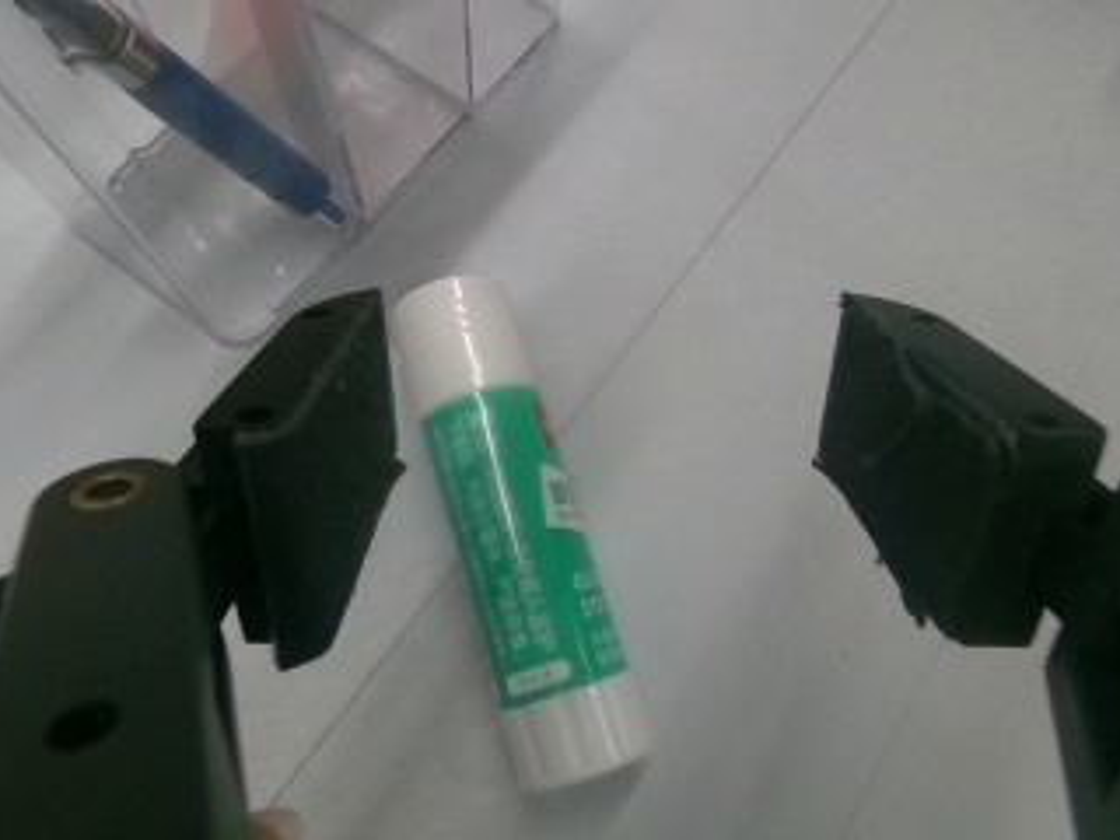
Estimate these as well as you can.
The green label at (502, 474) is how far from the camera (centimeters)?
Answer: 14.0 centimeters
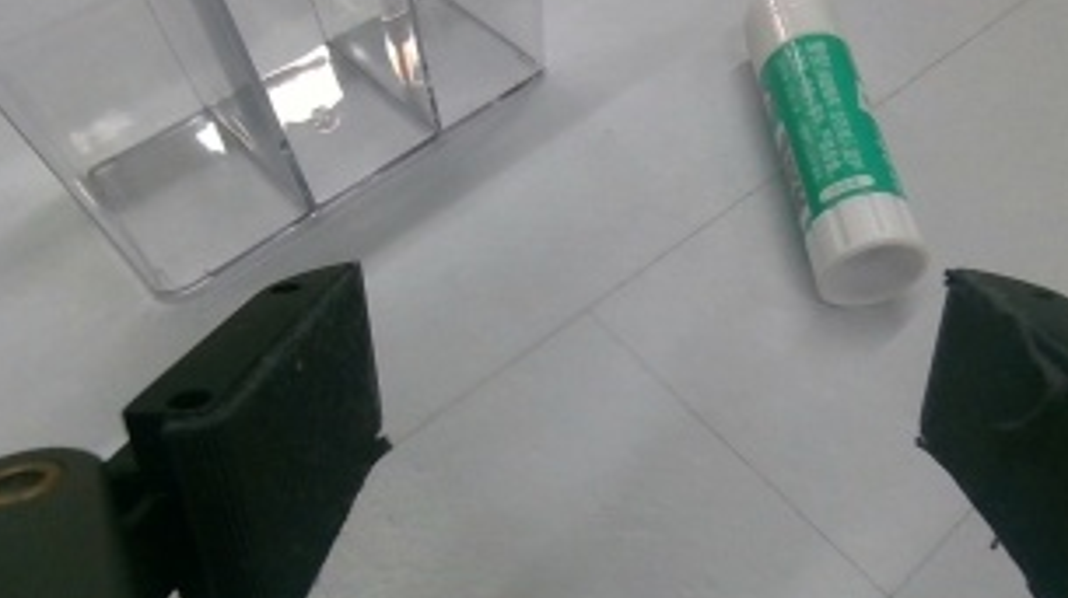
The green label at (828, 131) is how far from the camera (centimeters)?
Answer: 18.3 centimeters
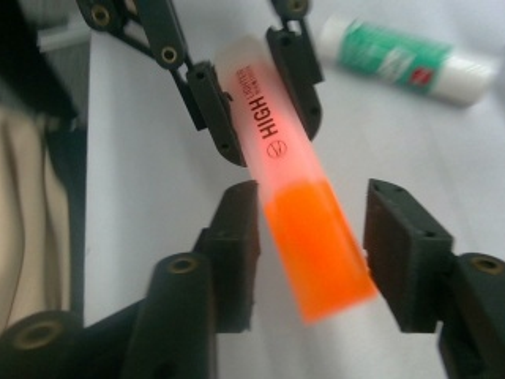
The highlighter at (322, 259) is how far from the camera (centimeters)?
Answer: 10.6 centimeters
